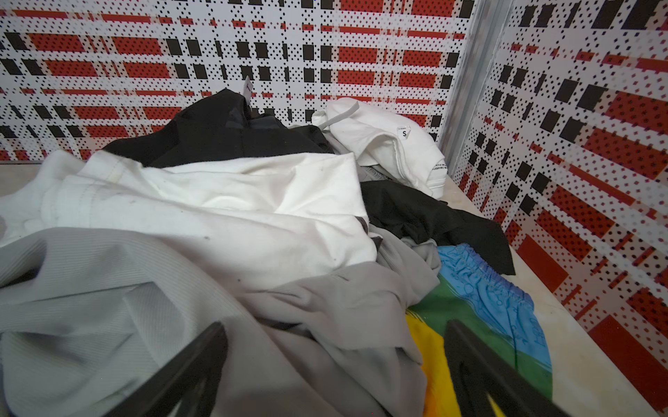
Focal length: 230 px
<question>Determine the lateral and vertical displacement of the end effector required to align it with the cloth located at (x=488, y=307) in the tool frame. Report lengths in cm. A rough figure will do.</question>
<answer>right 15 / down 9</answer>
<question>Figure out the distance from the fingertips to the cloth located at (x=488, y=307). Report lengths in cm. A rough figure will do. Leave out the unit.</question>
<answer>20</answer>
